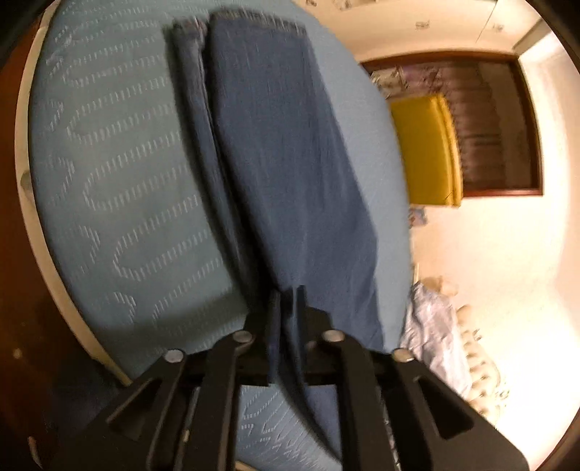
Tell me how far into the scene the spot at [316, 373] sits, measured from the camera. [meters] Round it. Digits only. 0.06
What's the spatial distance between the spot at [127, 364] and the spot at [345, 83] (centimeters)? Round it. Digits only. 56
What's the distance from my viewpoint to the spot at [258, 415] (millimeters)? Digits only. 144
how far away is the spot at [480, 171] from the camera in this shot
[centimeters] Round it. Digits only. 242
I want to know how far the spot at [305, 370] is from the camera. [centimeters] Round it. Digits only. 6
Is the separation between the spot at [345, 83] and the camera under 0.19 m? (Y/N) N
